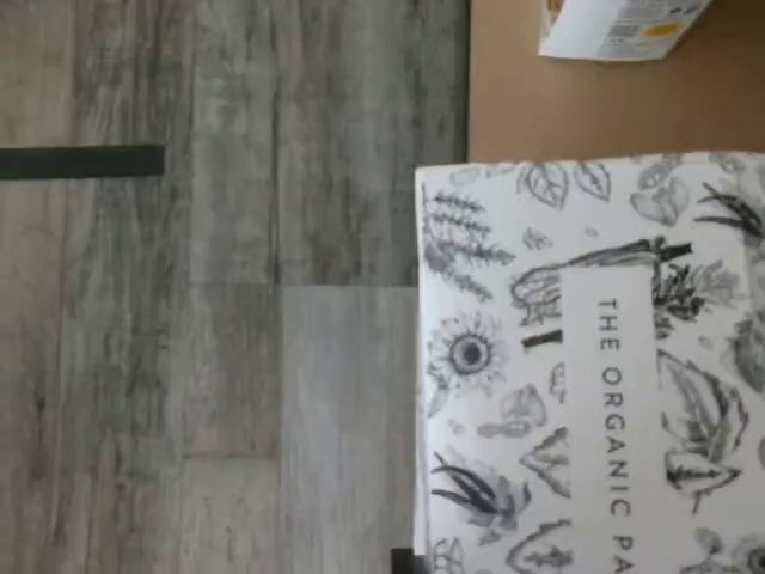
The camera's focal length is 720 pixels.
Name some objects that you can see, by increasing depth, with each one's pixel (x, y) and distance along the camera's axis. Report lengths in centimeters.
1. white food package: [604, 30], 30.3 cm
2. brown cardboard box: [709, 93], 33.5 cm
3. dark green strip: [89, 162], 41.7 cm

